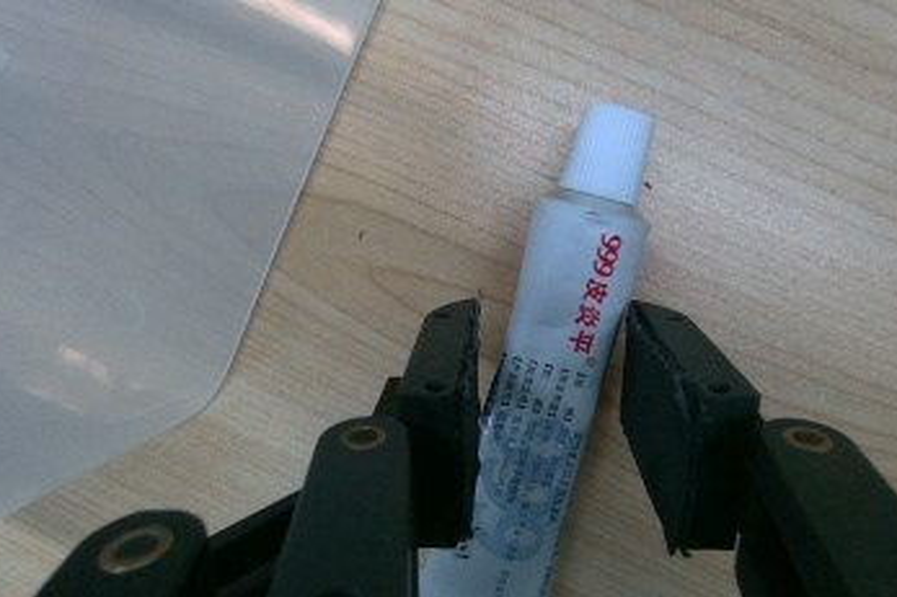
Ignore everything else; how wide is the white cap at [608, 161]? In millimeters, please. 12
